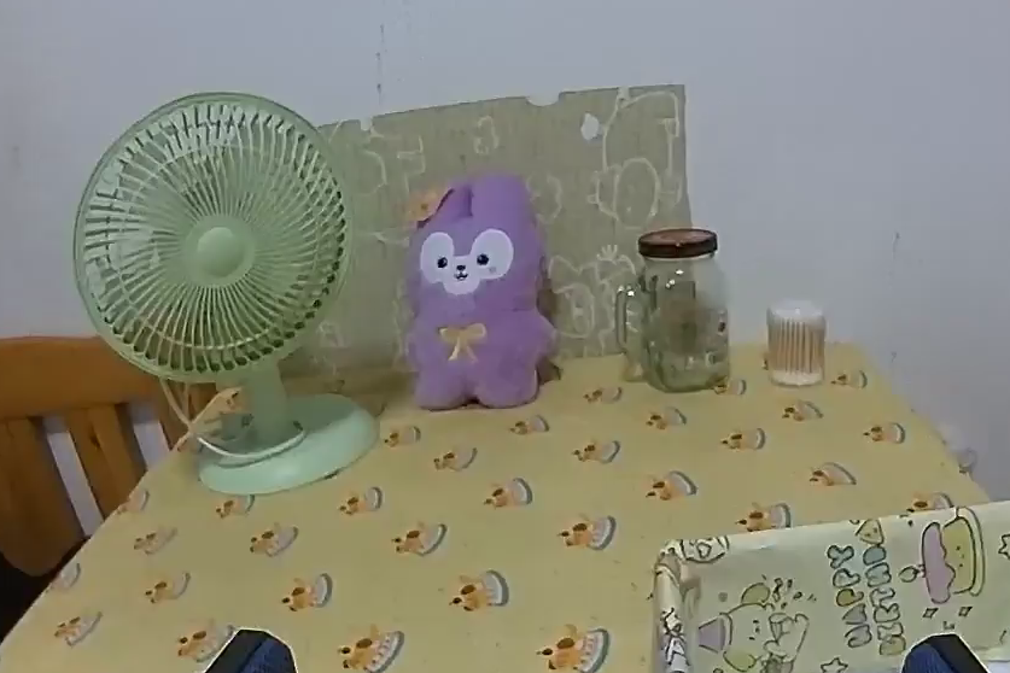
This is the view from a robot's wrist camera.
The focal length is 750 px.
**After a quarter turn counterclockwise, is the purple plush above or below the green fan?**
above

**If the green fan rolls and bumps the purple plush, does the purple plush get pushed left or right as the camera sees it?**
right

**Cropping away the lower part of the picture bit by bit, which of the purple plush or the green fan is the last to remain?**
the green fan

